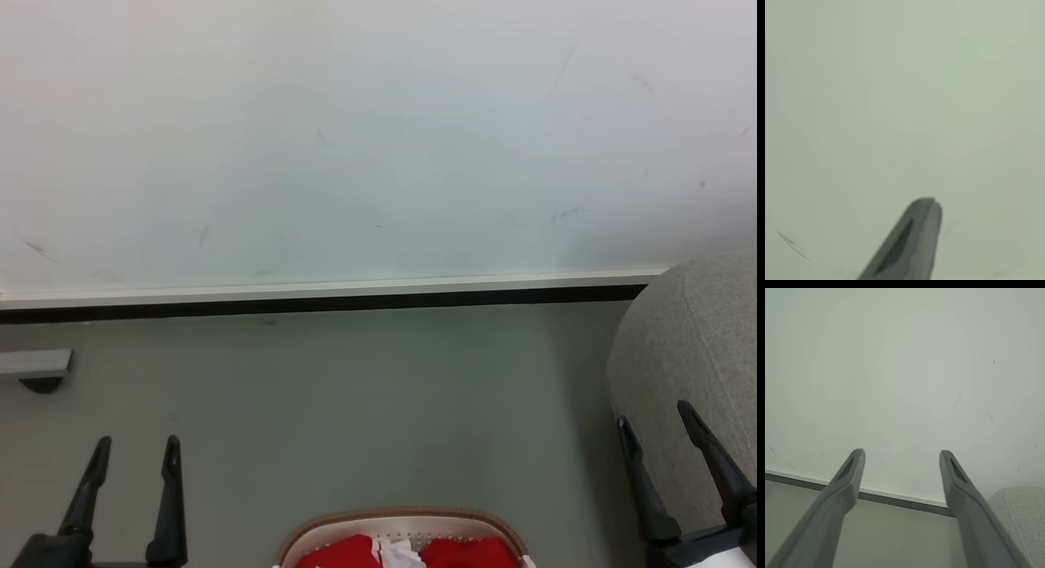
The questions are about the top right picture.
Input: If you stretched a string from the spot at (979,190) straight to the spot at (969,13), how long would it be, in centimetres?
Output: The vector from the spot at (979,190) to the spot at (969,13) has a length of 26.2 centimetres.
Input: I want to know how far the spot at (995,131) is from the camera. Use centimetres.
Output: Measured from the camera, the spot at (995,131) is 65.7 centimetres away.
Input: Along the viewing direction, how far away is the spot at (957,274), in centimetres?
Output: The depth of the spot at (957,274) is 75.9 centimetres.
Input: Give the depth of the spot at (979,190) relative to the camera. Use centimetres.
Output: The spot at (979,190) is at a depth of 69.6 centimetres.
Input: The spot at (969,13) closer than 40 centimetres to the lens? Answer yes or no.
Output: No.
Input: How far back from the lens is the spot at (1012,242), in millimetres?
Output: The spot at (1012,242) appears at a camera distance of 717 millimetres.
